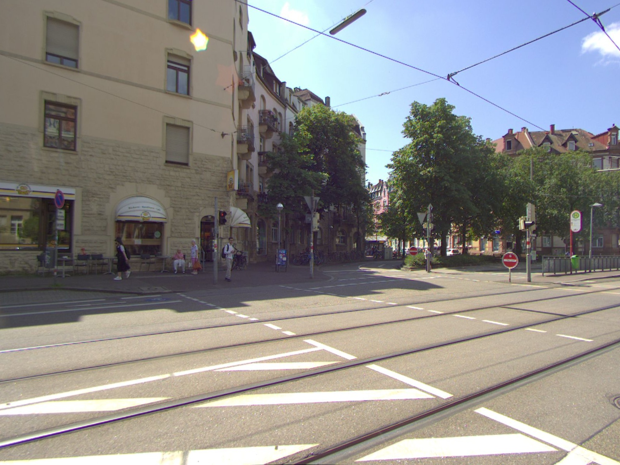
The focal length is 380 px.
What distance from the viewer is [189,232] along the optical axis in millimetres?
19356

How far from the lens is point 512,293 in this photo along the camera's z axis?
39.1 ft

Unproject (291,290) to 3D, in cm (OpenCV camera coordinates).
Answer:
(-64, 183, 1265)

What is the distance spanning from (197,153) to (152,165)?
7.96 ft

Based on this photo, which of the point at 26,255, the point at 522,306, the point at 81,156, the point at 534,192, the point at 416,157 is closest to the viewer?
the point at 522,306

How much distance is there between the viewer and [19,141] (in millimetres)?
15225

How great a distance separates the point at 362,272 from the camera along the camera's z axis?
21.0 meters

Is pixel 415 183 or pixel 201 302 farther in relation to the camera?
pixel 415 183

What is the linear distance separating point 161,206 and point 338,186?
2039 centimetres

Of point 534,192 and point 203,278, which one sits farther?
point 534,192

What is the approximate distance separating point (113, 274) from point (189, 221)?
519 cm

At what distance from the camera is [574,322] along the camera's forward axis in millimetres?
7433

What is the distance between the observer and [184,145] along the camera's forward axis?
19512mm

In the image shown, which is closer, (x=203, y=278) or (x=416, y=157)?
(x=203, y=278)

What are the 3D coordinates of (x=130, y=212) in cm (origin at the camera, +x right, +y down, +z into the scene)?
(-802, -84, 1682)

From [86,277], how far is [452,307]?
13276 mm

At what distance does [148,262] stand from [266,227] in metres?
17.4

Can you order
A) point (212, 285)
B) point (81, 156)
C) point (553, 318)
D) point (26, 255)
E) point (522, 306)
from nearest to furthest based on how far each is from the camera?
point (553, 318)
point (522, 306)
point (212, 285)
point (26, 255)
point (81, 156)

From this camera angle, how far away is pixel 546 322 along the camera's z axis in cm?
743

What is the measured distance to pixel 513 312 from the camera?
8376mm

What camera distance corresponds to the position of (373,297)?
10678 mm

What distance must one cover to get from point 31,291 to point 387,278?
1346cm

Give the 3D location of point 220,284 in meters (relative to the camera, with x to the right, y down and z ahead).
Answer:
(-3.42, 1.92, 14.49)
